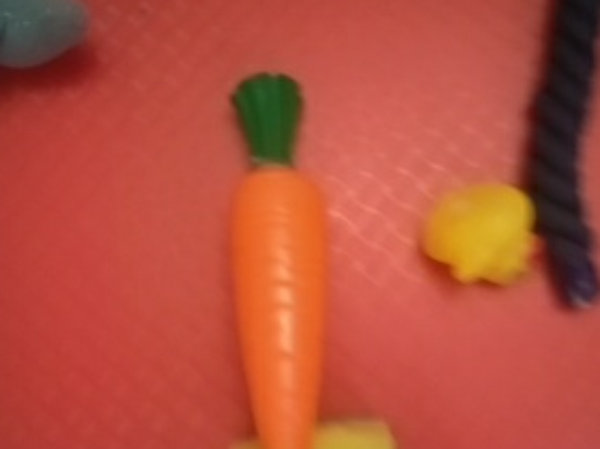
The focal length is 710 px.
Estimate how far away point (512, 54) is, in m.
0.232
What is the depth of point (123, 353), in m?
0.220
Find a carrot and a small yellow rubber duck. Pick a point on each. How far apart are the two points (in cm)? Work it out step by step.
Carrot: pixel (280, 205), depth ≈ 20.1 cm
Small yellow rubber duck: pixel (480, 226), depth ≈ 20.2 cm
Offset across the image ≈ 5.7 cm
Depth offset = 20.2 - 20.1 = 0.1 cm
Total distance = sqrt(offset across the image^2 + depth offset^2) = sqrt(5.7^2 + 0.1^2) = 5.7 cm
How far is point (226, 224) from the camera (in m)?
0.225
